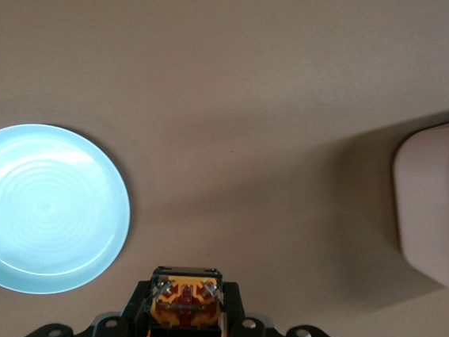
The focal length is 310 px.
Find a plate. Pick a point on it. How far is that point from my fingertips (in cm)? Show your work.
Where the fingertips would meet: pixel (186, 309), depth ~ 16.4 cm
Plate: pixel (40, 202), depth ~ 33.5 cm
Forward = object depth - fingertip depth = 33.5 - 16.4 = 17.1 cm
Right of the fingertips ~ -17.1 cm
Down from the fingertips ~ -5.3 cm
Total distance = sqrt(forward**2 + right**2 + down**2) = sqrt(17.1**2 + (-17.1)**2 + (-5.3)**2) = 24.8 cm
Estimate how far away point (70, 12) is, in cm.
31.6
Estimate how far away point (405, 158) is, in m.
0.377
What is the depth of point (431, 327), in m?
0.468
